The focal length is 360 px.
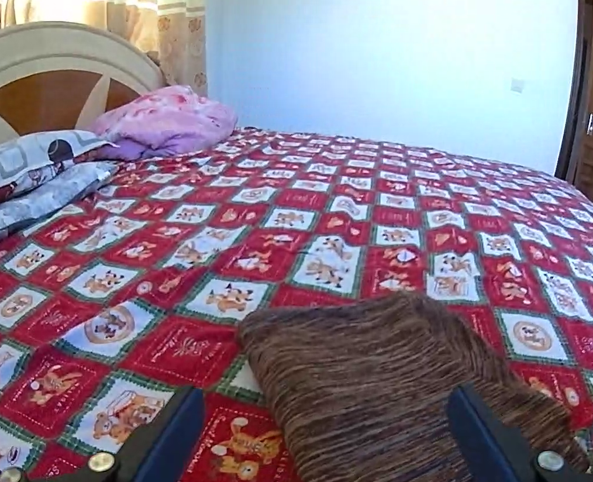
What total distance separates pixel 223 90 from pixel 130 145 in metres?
1.597

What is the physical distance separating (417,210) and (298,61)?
1.989 meters

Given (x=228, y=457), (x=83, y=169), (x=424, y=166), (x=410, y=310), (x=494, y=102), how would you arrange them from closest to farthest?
(x=228, y=457)
(x=410, y=310)
(x=83, y=169)
(x=424, y=166)
(x=494, y=102)

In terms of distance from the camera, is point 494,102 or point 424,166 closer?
point 424,166

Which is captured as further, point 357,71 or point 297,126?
point 297,126

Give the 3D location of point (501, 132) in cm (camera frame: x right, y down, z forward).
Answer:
(140.6, -81.5, 214.2)

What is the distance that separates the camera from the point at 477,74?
6.679 ft

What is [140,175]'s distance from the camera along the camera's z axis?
0.877 metres

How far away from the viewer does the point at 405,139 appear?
2333mm

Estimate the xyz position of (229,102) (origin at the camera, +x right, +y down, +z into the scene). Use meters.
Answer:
(-0.502, -1.033, 2.488)

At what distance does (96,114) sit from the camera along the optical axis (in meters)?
1.200

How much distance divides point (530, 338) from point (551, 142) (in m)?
2.481

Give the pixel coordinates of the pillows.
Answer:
[7,190]

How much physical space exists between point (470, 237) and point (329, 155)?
63.2 cm

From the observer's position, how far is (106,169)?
79.0 centimetres

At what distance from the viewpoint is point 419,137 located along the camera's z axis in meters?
2.304

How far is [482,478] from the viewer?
0.068 meters

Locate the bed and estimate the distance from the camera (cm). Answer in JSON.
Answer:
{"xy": [276, 220], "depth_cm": 62.0}

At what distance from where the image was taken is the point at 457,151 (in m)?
2.271
